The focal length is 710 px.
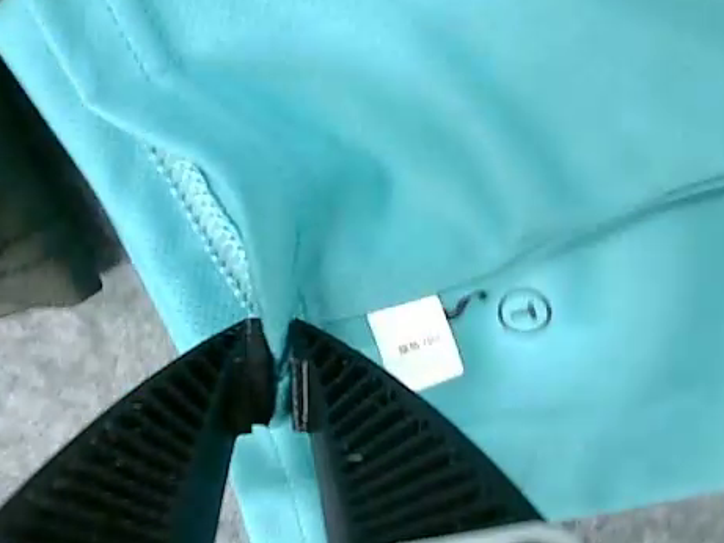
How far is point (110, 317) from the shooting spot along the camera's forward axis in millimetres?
167

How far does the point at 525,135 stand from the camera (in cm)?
13.6

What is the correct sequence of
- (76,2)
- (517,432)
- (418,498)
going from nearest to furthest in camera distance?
(418,498)
(76,2)
(517,432)

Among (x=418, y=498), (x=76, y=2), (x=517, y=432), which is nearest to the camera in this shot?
(x=418, y=498)

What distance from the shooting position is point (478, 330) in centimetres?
14.7

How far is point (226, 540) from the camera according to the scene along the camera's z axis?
0.187 metres

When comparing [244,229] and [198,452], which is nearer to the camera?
[198,452]

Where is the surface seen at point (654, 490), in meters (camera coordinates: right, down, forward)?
(0.059, 0.045, 0.156)

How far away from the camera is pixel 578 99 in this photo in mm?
135

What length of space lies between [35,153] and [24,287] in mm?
30

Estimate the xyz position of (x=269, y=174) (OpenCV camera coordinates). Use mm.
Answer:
(-17, -18, 133)

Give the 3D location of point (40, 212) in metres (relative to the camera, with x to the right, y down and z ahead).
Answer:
(-0.068, -0.012, 0.147)

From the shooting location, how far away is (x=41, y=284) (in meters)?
0.148

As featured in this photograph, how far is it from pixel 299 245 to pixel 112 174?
0.127 ft

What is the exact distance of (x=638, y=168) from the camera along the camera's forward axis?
13.7cm

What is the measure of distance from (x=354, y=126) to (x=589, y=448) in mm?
81

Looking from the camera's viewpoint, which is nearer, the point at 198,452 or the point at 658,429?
the point at 198,452

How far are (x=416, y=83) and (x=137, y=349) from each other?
9.1 centimetres

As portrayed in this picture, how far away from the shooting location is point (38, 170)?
15.0cm

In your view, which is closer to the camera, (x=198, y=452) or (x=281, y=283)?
(x=198, y=452)

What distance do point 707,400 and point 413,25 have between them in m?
0.096

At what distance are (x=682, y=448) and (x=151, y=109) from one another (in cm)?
12.6

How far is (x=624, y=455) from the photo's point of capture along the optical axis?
0.507 ft
